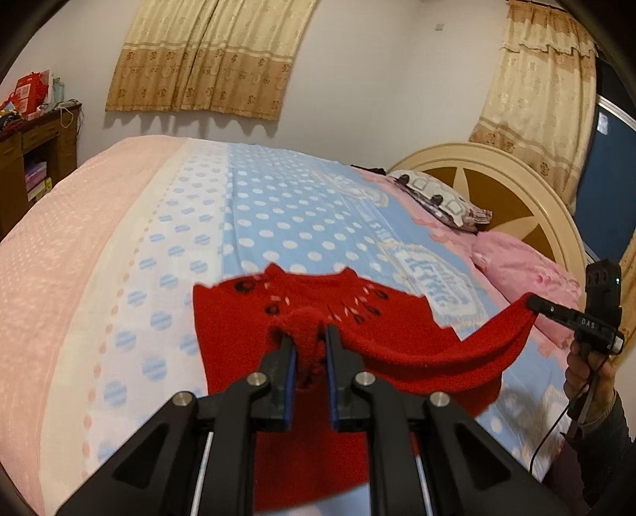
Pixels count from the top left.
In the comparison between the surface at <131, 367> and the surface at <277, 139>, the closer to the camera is the surface at <131, 367>.
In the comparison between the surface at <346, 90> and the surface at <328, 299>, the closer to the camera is the surface at <328, 299>.
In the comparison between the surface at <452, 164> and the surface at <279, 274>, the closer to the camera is the surface at <279, 274>.
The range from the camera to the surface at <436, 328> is thirty-seven centimetres.
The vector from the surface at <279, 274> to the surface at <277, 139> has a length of one hundred seventy-nine centimetres.
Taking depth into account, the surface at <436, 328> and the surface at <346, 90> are two hundred three centimetres apart.
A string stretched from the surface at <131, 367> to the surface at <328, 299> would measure twenty-nine centimetres.
